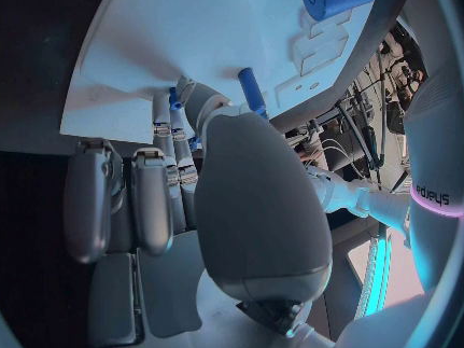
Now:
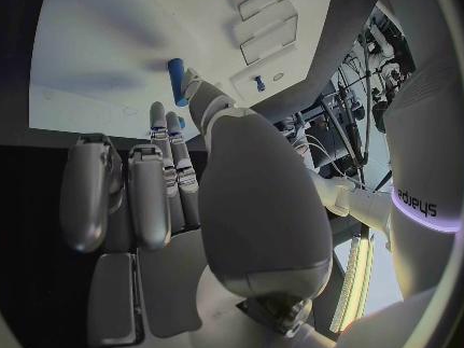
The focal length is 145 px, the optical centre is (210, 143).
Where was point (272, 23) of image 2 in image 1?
[329, 42]
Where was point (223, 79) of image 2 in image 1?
[270, 87]
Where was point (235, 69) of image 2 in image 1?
[283, 79]
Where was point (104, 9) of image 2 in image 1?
[199, 2]
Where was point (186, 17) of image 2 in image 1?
[265, 29]
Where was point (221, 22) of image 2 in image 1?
[287, 37]
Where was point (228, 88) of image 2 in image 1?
[272, 96]
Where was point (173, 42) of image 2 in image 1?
[246, 51]
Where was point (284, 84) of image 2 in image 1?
[315, 92]
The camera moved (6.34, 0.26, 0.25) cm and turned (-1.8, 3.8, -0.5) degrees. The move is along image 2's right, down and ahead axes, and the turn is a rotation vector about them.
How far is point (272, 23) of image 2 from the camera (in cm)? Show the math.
Match in image 1: (329, 42)
Lens distortion: too large to triangulate
Depth ≈ 11.6 cm
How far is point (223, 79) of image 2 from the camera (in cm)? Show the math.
Match in image 1: (270, 87)
Lens distortion: too large to triangulate
Depth ≈ 21.4 cm
